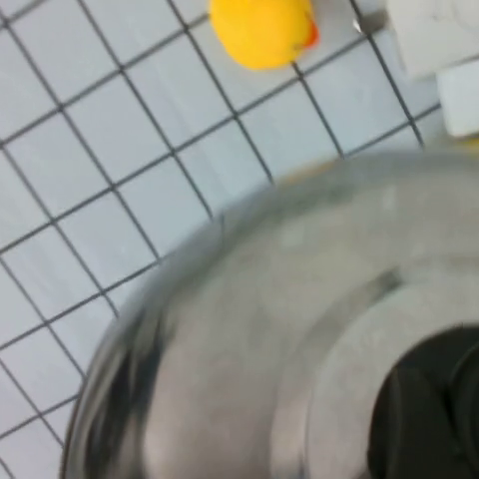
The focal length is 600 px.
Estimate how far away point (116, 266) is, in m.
0.361
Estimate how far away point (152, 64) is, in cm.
32.7
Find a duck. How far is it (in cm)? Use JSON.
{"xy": [259, 30], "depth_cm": 29.9}
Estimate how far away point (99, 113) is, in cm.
33.6
